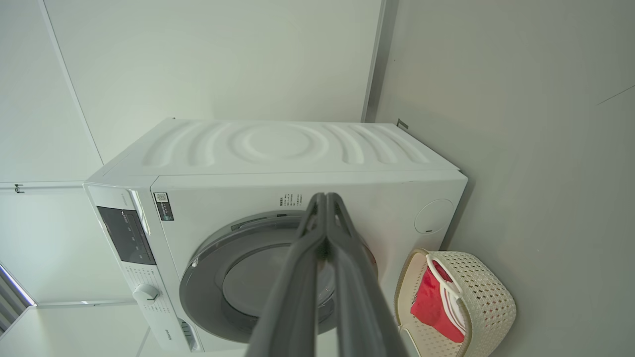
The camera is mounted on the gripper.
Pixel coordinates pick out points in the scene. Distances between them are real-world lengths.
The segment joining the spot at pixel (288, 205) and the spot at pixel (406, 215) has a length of 0.256 metres.
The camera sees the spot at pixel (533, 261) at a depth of 0.414 metres.
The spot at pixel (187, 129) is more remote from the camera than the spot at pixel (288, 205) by 0.167 metres.
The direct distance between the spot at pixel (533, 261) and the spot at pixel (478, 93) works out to 0.372 metres.
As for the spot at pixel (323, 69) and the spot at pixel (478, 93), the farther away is the spot at pixel (323, 69).
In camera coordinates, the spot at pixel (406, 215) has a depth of 0.531 metres.
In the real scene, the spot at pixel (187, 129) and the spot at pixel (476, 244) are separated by 0.765 metres, point to point.
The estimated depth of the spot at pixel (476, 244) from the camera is 0.539 metres.
